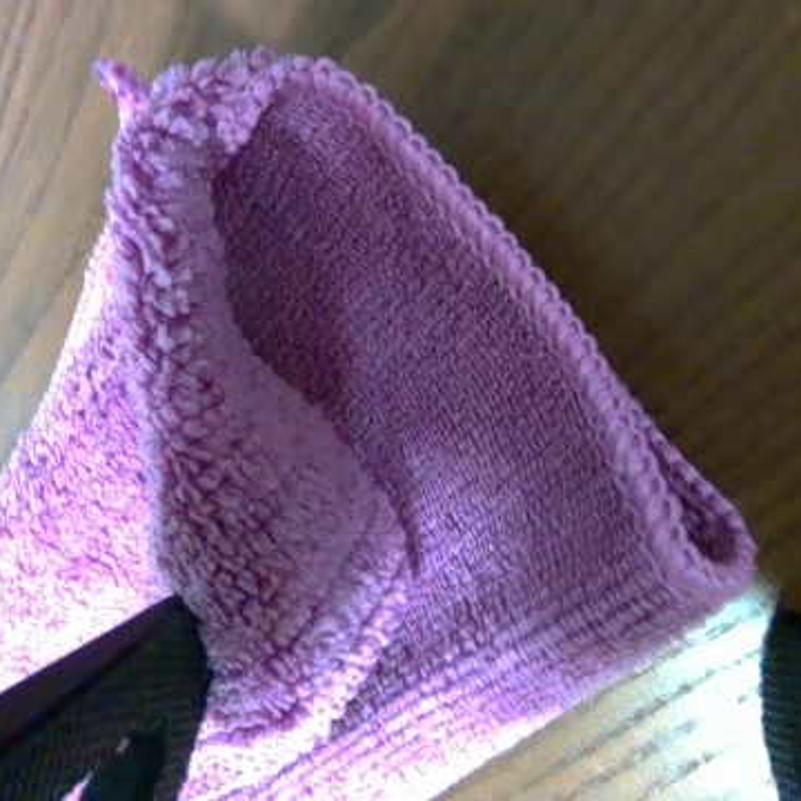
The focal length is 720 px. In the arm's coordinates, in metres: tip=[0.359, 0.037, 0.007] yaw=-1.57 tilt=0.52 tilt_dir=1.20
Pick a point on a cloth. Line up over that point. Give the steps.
Cloth: pixel (341, 448)
Going straight down, the gripper lands at: (483, 662)
Error right in the image ≈ -0.021 m
Error up in the image ≈ 0.026 m
Image right, in the arm's axes = (cos(yaw), sin(yaw)) = (cos(-1.57), sin(-1.57)) = (0.001, -1.000)
Image up, in the arm's axes = (-sin(yaw), cos(yaw)) = (1.000, 0.001)
Move = error right × image right + error up × image up = -0.021 × (0.001, -1.000) + 0.026 × (1.000, 0.001) = (0.026, 0.021) m
Target = tip + move = (0.359, 0.037) + (0.026, 0.021) = (0.385, 0.058) m
Length of the move = √(0.026² + 0.021²) = 0.033 m
Lined up before moving (within 0.02 m)? 0.033 ≥ 0.02, so no
